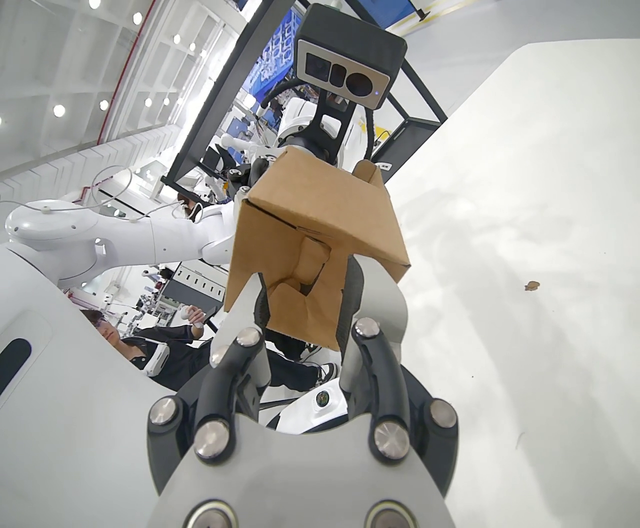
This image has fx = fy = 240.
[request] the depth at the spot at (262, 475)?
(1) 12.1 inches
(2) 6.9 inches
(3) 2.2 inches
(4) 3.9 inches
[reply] (3) 2.2 inches
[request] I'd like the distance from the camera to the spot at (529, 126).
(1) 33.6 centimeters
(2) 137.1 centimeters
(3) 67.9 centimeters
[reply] (1) 33.6 centimeters
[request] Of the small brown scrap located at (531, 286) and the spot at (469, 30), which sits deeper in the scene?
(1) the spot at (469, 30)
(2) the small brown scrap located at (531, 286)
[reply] (1) the spot at (469, 30)
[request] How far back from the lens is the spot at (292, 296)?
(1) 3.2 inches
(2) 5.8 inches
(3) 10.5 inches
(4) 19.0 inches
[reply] (2) 5.8 inches
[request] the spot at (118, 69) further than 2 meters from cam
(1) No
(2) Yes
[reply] (2) Yes
